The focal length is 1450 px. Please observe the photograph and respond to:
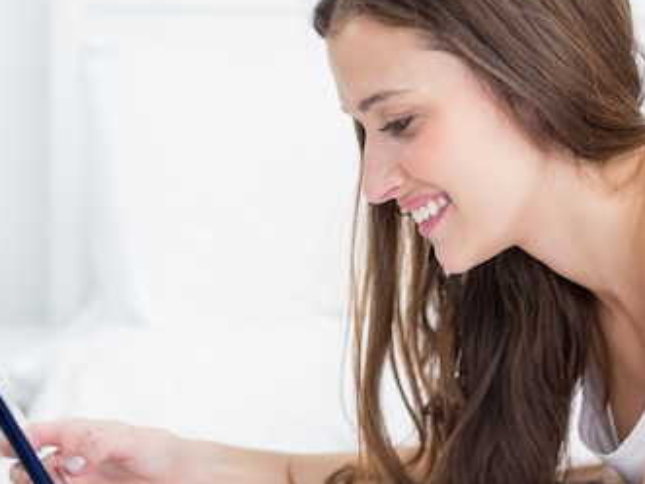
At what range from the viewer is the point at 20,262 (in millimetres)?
2338

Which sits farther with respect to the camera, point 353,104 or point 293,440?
point 293,440

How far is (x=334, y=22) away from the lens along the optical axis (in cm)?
111

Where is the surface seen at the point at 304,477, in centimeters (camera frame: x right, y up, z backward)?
(-2, -21, -128)

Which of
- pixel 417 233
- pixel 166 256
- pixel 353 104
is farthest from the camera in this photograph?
pixel 166 256

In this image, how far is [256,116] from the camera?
2.01 m

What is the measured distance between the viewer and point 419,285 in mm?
1298

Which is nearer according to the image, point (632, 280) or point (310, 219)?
point (632, 280)

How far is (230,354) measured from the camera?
1.77 metres

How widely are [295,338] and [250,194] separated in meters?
0.23

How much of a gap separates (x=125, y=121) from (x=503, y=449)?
95cm

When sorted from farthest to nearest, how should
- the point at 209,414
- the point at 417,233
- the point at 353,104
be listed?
the point at 209,414
the point at 417,233
the point at 353,104

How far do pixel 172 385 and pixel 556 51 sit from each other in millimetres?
728

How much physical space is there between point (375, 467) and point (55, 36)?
115cm

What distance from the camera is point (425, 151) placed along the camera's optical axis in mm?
1060

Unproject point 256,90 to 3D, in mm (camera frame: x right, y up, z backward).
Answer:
(-93, 212, -2029)

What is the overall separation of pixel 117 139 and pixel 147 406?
1.93ft

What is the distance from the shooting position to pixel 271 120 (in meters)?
2.00

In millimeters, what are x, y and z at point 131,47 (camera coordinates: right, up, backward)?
(-291, 295, -2207)

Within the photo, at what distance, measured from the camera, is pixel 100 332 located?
6.21ft

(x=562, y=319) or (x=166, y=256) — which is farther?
(x=166, y=256)

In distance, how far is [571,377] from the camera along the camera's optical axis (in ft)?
4.15

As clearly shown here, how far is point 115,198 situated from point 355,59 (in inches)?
38.5
